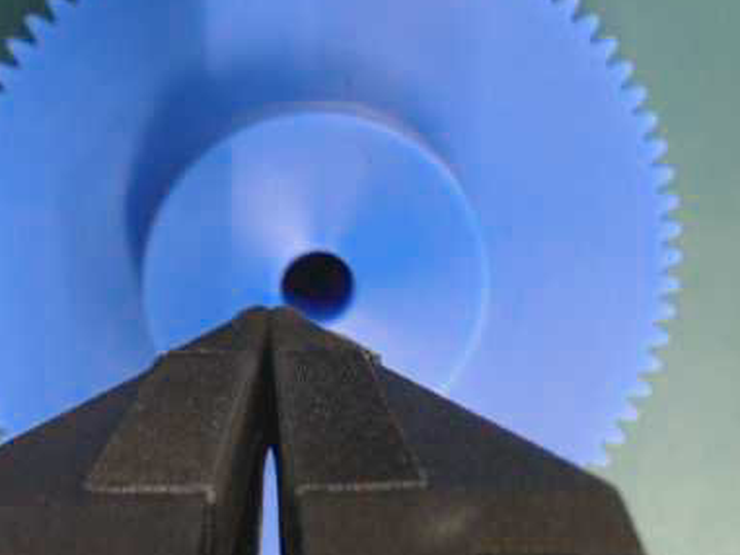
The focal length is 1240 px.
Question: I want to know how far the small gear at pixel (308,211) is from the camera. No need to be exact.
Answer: 197 mm.

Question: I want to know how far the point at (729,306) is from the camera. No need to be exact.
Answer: 232 mm.

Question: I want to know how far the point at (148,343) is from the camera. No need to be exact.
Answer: 206 mm.

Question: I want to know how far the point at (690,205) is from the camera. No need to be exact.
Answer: 227 mm.

